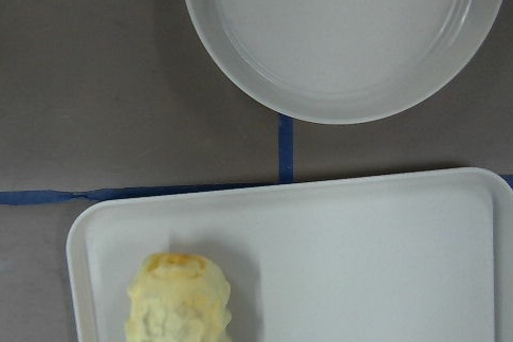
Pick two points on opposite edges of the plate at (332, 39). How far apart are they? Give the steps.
Physical size ≈ 15.4 cm
Opposite edges: (201, 39), (483, 39)
Apparent size = 483 − 201 = 282 px
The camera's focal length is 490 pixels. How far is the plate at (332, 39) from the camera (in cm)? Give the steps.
Distance = focal length × physical size / apparent size = 490 × 15.4 / 282 = 26.8 cm
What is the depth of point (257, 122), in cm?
29.3
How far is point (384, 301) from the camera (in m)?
0.30
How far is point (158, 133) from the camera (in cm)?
29.4
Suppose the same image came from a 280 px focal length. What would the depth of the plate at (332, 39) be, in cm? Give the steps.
Distance = focal length × physical size / apparent size = 280 × 15.4 / 282 = 15.3 cm
